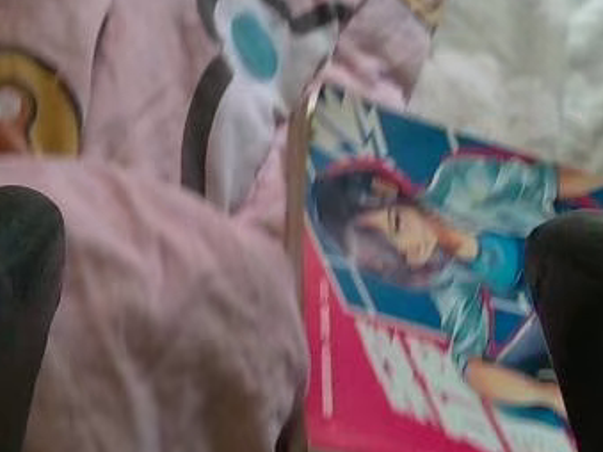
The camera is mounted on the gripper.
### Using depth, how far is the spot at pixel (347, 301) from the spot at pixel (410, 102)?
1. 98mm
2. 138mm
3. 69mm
2.

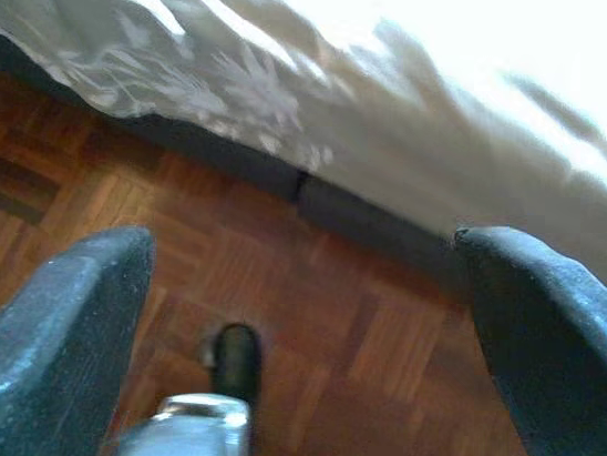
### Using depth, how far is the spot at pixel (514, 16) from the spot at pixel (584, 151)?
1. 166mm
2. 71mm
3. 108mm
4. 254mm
3.

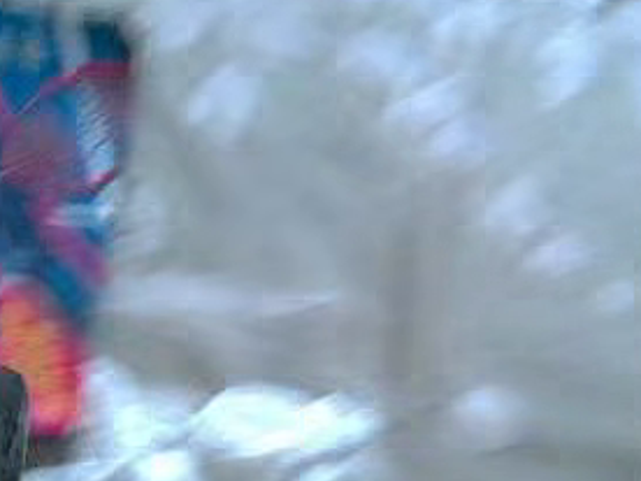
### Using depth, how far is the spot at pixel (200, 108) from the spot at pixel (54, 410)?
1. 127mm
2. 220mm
1.

